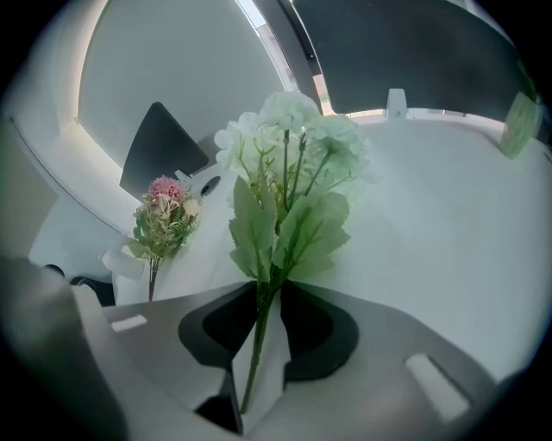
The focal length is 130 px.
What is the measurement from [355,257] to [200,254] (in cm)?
19.5

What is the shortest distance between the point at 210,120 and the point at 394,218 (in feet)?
1.885

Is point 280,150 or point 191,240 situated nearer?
point 280,150

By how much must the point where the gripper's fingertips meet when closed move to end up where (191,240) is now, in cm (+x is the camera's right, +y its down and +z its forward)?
(-13.9, -1.2, 9.9)

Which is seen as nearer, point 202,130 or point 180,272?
point 180,272

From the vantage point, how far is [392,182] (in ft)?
0.359

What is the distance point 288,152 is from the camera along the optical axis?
3.90 inches

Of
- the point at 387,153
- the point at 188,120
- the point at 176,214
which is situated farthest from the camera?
the point at 188,120

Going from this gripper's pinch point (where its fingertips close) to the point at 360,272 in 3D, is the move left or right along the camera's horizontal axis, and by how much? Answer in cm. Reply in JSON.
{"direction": "right", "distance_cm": 7.3}

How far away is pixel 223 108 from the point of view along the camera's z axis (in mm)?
351

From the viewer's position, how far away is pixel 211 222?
0.675 feet

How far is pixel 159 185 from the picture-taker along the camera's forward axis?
174 millimetres

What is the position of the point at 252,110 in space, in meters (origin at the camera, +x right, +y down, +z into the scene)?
(-0.071, -0.355, 0.357)

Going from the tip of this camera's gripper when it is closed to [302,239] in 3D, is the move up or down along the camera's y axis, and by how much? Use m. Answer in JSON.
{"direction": "up", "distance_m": 0.036}

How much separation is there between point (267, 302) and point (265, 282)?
0.064 ft

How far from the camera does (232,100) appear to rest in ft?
1.082

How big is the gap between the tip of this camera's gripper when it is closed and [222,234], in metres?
0.102

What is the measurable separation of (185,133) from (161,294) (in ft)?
1.254

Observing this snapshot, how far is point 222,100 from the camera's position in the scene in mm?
329

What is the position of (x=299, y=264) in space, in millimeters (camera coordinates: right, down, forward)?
(20, 37, 97)

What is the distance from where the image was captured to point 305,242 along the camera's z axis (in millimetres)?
95

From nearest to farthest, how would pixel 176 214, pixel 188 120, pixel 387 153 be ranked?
pixel 387 153
pixel 176 214
pixel 188 120

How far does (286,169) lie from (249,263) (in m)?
0.080

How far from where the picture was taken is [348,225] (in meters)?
0.109

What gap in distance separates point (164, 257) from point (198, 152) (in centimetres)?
29.5

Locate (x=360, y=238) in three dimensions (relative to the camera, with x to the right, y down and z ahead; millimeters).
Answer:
(74, 17, 99)

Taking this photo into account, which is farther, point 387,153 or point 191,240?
point 191,240
